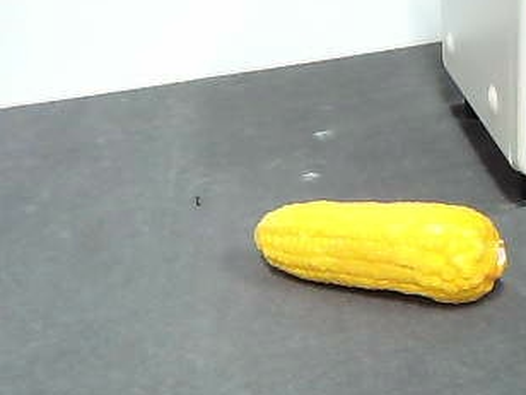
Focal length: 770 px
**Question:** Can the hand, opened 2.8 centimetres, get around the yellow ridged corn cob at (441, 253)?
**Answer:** No.

